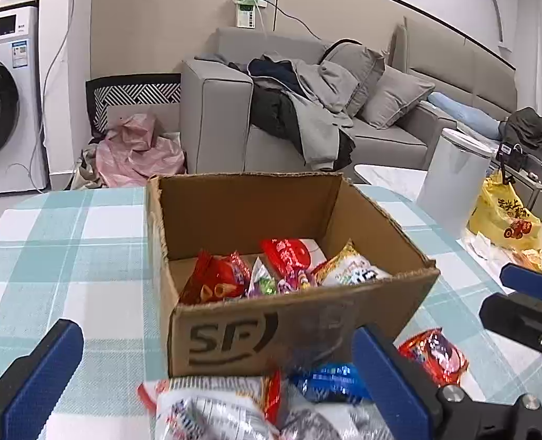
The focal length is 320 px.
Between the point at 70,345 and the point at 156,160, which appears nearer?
the point at 70,345

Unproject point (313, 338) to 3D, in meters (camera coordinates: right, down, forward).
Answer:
(0.032, 0.083, 0.218)

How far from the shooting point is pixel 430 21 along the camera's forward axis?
77.37 inches

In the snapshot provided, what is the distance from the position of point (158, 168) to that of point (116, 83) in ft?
2.069

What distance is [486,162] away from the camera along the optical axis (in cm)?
61.8

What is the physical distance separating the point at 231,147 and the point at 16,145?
0.951 m

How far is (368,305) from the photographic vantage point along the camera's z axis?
0.718ft

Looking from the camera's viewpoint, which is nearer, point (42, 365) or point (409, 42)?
point (42, 365)

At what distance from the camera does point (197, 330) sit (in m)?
0.170

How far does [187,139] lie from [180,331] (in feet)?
4.555

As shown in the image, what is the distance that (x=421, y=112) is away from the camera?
1618 mm

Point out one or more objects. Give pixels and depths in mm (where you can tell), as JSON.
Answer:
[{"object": "grey sofa", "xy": [388, 148], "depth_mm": 1495}, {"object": "yellow bag", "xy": [499, 216]}, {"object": "open cardboard box", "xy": [300, 339], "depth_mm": 212}, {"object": "red cookie packet", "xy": [434, 355], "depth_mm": 257}, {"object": "blue packet", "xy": [326, 381], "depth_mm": 198}, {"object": "silver packet", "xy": [216, 420], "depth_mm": 159}]

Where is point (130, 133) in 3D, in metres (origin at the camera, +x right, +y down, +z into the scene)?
(-0.771, -0.492, 1.647)

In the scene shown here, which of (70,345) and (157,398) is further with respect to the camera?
(157,398)

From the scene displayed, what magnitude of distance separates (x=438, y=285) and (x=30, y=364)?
0.450 meters

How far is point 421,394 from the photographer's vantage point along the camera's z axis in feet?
0.227

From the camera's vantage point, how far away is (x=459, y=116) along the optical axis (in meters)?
1.782

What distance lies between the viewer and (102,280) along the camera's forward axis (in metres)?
0.298
